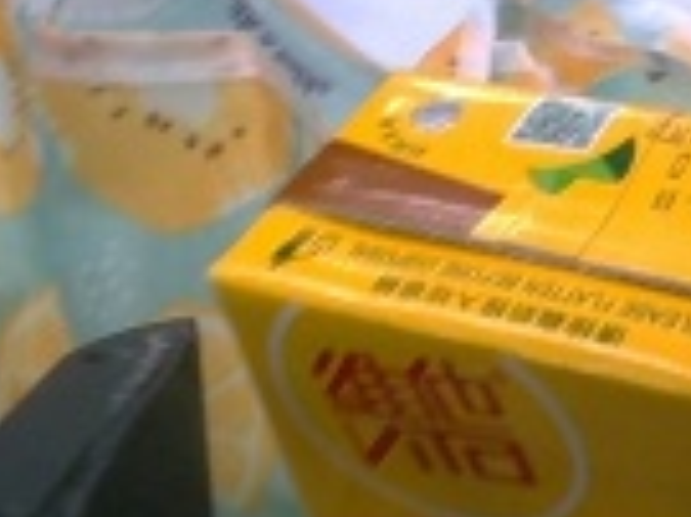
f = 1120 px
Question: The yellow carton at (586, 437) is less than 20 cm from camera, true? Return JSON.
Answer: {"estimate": true}

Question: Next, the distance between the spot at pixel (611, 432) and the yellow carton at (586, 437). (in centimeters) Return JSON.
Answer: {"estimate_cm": 0.3}

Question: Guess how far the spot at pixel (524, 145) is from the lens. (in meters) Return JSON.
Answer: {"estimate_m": 0.111}

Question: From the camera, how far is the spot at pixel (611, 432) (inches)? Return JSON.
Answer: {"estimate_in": 3.6}

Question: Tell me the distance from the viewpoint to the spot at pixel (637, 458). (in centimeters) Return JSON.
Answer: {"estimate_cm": 9.2}

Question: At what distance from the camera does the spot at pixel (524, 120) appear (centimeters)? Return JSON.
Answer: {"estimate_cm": 10.1}

